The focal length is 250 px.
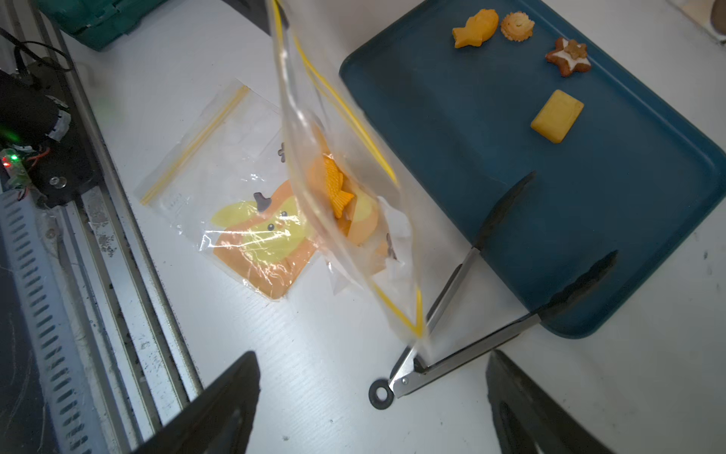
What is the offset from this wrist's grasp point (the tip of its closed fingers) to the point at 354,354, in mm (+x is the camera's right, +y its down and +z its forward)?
(-14, 70, 154)

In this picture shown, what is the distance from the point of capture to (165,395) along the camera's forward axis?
247 millimetres

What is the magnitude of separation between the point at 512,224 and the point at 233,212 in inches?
12.04

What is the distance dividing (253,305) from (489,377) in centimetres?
23.7

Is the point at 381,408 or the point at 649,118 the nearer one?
the point at 381,408

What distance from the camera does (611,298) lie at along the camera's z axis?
248 mm

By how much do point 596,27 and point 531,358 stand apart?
0.393 meters

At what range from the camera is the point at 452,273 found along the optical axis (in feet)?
0.861

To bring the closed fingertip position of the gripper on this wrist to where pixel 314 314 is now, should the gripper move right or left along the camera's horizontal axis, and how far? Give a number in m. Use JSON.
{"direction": "left", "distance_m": 0.055}

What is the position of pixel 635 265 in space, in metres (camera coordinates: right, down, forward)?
(0.267, 0.040, 0.254)

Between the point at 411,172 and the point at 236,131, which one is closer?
the point at 411,172

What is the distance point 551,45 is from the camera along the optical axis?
0.318 metres

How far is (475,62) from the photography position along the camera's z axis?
12.40 inches

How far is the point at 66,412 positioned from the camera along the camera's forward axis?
24.5cm

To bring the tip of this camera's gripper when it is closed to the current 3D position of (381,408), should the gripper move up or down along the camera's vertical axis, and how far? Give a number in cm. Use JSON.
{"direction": "down", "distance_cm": 11.0}

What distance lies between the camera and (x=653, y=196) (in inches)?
10.57

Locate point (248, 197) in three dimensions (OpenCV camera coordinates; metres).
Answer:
(-0.137, -0.028, 0.293)

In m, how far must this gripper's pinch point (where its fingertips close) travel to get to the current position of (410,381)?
0.175

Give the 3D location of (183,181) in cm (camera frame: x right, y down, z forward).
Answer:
(-21.9, -4.6, 30.2)

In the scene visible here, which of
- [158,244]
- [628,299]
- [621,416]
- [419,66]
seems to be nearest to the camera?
[621,416]

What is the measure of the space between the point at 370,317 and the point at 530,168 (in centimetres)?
23.0

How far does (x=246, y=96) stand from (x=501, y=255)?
1.148 ft

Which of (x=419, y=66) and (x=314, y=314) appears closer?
(x=314, y=314)

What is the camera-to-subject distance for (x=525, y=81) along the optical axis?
306 millimetres

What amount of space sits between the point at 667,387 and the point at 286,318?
1.184 feet

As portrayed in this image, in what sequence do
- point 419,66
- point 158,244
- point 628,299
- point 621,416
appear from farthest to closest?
point 419,66 → point 158,244 → point 628,299 → point 621,416

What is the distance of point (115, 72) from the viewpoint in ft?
1.133
